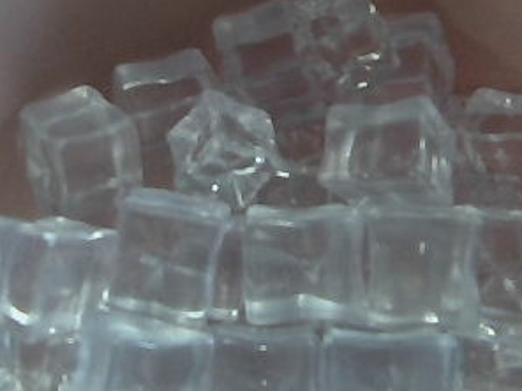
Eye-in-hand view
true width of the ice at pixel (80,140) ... 26 millimetres.
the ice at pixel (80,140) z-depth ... 185 millimetres.
